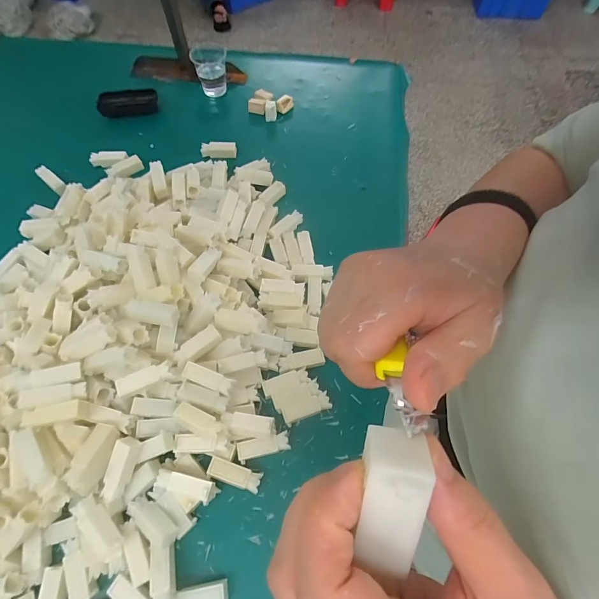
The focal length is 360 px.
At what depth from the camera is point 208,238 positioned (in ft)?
1.657

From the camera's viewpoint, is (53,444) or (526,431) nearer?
(526,431)

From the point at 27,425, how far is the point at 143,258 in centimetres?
22.0

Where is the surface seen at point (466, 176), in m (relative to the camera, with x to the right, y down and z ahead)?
(0.733, -0.538, 1.568)

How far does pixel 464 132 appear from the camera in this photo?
1596mm

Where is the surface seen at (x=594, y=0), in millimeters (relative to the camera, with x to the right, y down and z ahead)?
(1459, -1478, 1766)

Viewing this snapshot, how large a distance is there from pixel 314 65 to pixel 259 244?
0.458 metres

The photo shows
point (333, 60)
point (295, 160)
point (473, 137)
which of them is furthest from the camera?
point (473, 137)

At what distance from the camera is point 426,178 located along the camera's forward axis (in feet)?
5.159

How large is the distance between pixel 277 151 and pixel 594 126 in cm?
49.7

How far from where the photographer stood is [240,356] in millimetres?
448

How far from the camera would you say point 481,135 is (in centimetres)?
159.0

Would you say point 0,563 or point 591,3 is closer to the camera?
point 0,563

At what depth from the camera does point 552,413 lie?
163 millimetres

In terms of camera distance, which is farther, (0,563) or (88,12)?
(88,12)

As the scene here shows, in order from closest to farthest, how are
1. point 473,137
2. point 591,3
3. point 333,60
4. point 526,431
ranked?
1. point 526,431
2. point 333,60
3. point 473,137
4. point 591,3

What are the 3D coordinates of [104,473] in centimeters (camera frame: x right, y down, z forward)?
(-21.1, 18.8, 38.7)

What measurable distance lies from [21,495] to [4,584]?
0.080 metres

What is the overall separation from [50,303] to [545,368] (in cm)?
51.5

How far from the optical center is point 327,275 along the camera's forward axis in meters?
0.531

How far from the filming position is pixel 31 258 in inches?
20.79

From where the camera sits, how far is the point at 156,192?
1.826 ft

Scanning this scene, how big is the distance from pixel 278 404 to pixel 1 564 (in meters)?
0.323
